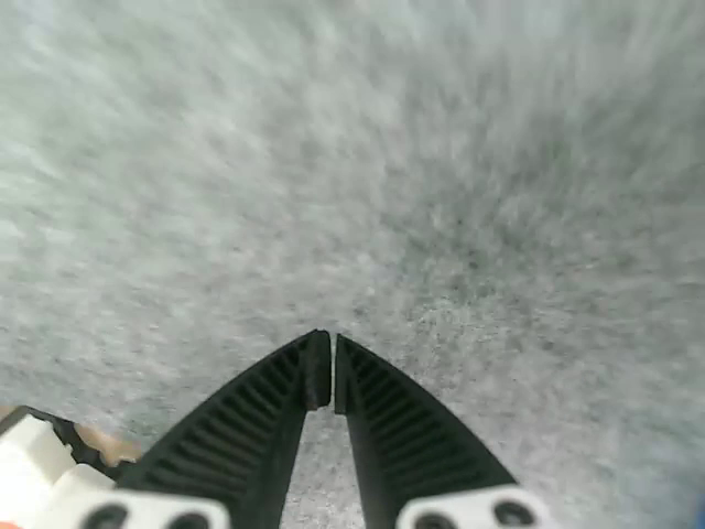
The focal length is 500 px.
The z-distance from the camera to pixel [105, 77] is 0.115 m.
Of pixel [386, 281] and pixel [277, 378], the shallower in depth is pixel [277, 378].
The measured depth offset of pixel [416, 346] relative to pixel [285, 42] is 0.043 m.
